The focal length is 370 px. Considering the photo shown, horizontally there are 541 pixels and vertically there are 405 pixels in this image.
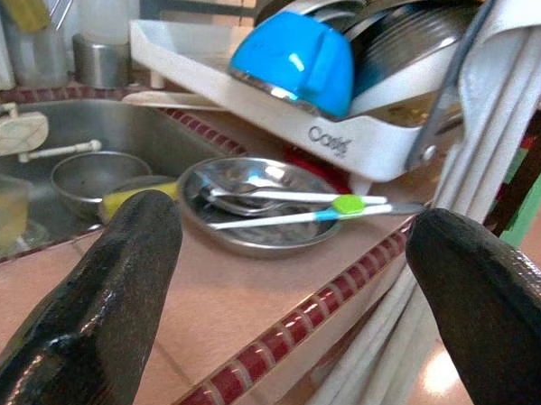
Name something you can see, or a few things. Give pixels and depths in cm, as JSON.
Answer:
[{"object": "green-and-blue-handled utensil", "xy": [340, 207], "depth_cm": 30.1}, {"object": "white dish rack", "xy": [277, 112], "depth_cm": 38.7}]

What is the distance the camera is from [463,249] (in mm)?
78

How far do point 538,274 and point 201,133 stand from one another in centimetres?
46.5

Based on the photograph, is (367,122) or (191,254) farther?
(367,122)

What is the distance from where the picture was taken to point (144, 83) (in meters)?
0.59

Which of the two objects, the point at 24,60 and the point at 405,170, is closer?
the point at 405,170

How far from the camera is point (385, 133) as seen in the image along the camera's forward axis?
320 millimetres

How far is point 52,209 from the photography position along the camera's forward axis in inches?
19.33

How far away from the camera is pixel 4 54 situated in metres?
0.46

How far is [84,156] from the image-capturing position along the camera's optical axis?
1.812 feet

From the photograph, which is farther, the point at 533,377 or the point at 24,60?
the point at 24,60

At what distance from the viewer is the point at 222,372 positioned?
0.668 feet

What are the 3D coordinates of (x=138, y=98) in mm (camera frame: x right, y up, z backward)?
(-195, 154, -536)

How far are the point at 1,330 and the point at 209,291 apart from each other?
0.12 meters

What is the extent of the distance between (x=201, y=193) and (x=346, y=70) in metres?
0.20

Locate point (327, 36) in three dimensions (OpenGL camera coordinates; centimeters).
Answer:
(5.5, 16.1, -35.1)

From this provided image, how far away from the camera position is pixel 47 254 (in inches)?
9.93

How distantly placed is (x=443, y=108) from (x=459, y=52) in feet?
0.16
